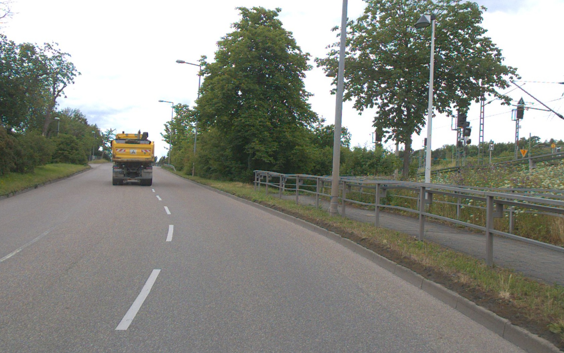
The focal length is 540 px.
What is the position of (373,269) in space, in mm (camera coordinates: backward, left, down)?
(-8388, -1406, 1356)

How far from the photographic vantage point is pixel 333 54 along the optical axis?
22.4 metres

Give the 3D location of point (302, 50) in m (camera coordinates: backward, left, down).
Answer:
(-37.34, -1.42, -8.27)

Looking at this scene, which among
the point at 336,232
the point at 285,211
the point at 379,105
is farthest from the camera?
the point at 379,105

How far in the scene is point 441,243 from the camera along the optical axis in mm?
9670

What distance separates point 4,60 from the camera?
114ft

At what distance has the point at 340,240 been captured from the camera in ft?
36.9

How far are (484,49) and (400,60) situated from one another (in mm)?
3309

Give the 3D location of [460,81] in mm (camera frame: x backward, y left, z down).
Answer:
(-20976, -6920, -3507)

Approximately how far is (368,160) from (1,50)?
82.6 ft

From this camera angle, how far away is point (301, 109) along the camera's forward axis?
3548cm

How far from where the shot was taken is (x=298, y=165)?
3828cm

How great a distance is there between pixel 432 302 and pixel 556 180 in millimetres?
8528

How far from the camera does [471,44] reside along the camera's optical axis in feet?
71.9

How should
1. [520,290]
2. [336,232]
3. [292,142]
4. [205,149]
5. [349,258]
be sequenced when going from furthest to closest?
[205,149] → [292,142] → [336,232] → [349,258] → [520,290]

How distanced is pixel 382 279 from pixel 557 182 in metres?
7.78

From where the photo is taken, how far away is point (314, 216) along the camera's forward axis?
14.4m

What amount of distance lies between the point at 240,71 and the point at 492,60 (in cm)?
1818

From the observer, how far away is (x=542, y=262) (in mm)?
8432

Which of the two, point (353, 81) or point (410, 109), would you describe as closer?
point (410, 109)

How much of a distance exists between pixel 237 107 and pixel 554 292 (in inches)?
1163

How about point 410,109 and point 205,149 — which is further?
point 205,149

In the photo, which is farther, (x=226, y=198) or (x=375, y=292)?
(x=226, y=198)
